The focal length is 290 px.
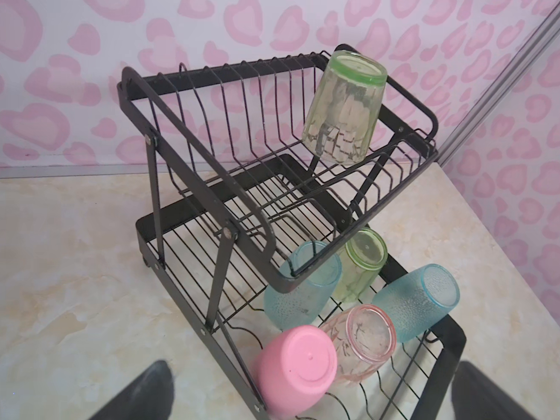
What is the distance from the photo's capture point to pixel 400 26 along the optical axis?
1.590ft

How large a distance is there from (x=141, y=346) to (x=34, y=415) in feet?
0.330

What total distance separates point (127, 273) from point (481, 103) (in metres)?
0.846

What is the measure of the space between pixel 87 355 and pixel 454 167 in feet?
2.981

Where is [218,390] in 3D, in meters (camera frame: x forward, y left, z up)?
(0.351, 0.072, -0.203)

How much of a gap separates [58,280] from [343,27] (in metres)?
0.526

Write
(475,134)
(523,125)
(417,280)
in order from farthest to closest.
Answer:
1. (475,134)
2. (523,125)
3. (417,280)

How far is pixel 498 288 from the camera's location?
0.563 meters

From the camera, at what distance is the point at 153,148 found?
0.230 m

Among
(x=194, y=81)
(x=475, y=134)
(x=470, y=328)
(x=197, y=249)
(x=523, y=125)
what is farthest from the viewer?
(x=475, y=134)

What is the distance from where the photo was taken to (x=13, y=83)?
1.311 ft

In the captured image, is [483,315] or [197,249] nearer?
[197,249]

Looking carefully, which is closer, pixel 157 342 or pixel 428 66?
pixel 157 342

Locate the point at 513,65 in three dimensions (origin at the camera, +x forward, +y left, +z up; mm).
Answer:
(616, -546, 316)

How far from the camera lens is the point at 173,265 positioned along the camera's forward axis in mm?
422

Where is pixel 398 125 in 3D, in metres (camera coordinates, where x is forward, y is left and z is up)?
(0.348, -0.150, 0.100)

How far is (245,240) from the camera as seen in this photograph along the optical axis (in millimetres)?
192

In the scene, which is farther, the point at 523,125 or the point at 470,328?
the point at 523,125

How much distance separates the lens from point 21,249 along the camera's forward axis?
15.65 inches

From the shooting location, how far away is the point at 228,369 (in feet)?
1.091

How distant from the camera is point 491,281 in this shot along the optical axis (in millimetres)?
569

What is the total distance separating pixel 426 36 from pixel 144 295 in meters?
0.621

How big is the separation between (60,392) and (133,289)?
0.382ft
